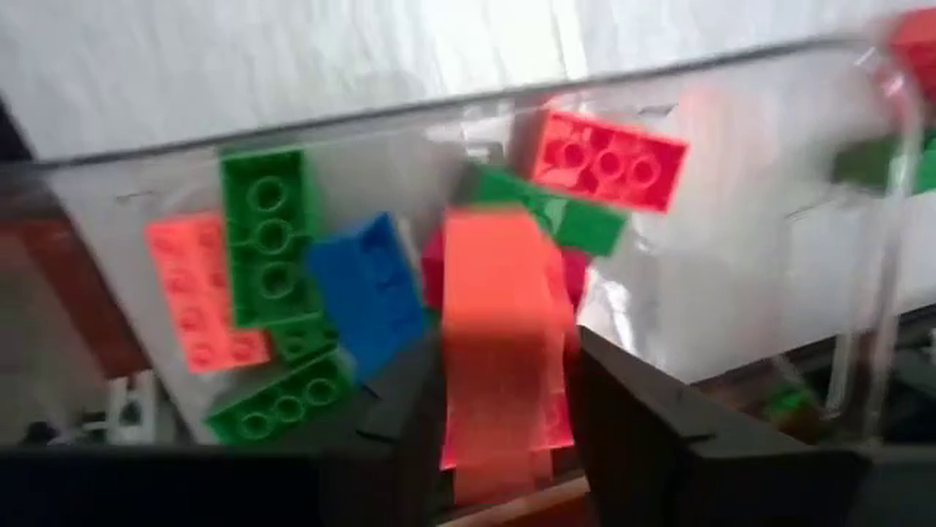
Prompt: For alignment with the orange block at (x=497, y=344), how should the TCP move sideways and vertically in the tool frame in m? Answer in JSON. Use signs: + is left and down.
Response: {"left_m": 0.005, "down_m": -0.010}

